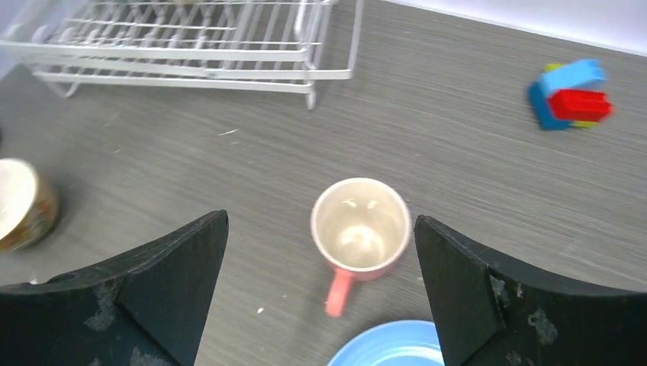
- left or right to line up w/ the light-blue plate near (400, 343)? Return JSON.
- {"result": "right"}
